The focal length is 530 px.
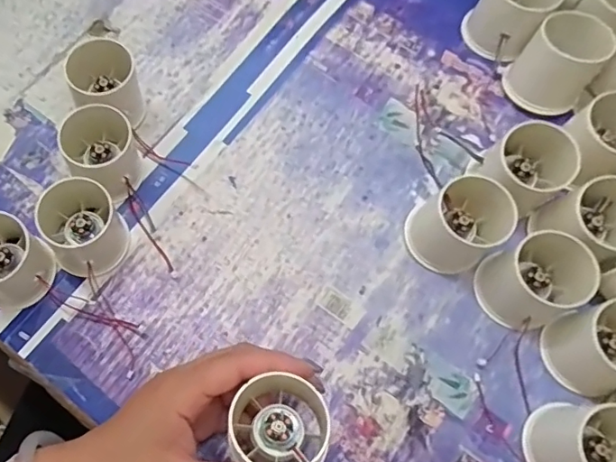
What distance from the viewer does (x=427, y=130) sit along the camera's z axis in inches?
17.62

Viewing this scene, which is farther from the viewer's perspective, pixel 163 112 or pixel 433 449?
pixel 163 112

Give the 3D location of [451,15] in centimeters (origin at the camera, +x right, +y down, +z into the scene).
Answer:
(11.4, -17.9, 49.4)

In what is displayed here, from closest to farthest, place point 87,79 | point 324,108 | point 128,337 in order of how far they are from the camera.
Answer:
point 128,337 → point 87,79 → point 324,108

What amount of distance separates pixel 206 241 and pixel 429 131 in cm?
19.5

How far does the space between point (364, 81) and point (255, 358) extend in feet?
0.853

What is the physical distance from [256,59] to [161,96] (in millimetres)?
84

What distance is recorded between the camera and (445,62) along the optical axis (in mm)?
473

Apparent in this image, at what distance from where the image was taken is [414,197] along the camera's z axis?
0.429m

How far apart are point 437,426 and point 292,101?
26.1cm

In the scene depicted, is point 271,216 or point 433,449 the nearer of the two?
point 433,449

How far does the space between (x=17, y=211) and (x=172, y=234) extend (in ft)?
0.386

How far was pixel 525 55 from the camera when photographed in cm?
45.6

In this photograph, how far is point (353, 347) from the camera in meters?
0.377

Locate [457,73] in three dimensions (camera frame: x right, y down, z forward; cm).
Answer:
(11.5, -12.5, 47.1)

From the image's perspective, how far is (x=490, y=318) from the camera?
0.405 meters

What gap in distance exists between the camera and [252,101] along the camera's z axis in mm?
436

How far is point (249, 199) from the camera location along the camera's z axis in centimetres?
40.6

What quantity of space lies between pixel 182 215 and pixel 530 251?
0.802 ft

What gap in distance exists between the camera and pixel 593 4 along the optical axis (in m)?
0.469

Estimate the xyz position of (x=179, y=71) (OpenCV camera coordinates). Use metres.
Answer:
(-0.107, -0.131, 0.436)

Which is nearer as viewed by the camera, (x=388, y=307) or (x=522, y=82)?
(x=388, y=307)

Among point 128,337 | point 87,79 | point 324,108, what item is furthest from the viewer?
point 324,108
